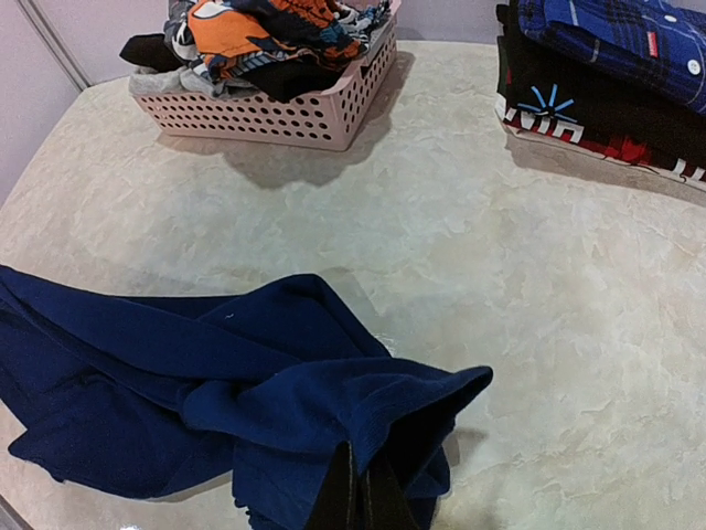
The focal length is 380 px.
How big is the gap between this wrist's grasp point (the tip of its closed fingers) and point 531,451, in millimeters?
184

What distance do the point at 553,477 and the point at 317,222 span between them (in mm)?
277

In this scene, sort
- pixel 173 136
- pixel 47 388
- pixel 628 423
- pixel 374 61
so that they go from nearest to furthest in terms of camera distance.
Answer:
1. pixel 628 423
2. pixel 47 388
3. pixel 374 61
4. pixel 173 136

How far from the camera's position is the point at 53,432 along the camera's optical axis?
0.784 feet

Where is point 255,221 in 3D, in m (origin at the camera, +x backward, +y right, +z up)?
(-0.343, -0.093, 0.039)

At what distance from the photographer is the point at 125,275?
34.3 centimetres

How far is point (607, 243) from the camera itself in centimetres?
27.2

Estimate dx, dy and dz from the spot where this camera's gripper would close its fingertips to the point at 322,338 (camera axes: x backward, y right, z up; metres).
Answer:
(-0.169, -0.024, 0.000)

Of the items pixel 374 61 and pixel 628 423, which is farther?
pixel 374 61

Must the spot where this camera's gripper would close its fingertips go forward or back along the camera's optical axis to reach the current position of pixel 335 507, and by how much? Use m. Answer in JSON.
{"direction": "back", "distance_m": 0.031}

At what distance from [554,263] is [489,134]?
0.498ft

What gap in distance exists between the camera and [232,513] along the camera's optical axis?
0.728ft

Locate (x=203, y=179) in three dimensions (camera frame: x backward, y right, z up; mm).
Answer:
(-386, -167, 93)

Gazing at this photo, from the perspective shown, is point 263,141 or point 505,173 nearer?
point 505,173

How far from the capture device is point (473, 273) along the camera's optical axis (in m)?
0.282

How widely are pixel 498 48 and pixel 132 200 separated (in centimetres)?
50.5

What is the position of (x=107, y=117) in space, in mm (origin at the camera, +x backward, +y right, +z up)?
(-520, -427, 252)

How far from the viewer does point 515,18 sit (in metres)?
0.314

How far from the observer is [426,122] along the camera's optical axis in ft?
1.211

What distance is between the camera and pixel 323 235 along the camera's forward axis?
322 mm

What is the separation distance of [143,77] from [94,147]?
24.1 centimetres

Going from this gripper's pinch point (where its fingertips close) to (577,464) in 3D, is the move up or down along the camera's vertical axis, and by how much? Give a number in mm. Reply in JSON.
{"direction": "down", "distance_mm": 84}

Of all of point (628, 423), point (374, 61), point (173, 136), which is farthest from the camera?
point (173, 136)

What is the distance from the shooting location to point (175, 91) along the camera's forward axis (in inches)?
12.97

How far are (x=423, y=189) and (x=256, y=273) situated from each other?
0.163 m

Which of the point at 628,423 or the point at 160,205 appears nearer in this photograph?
the point at 628,423

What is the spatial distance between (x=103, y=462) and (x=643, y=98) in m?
0.544
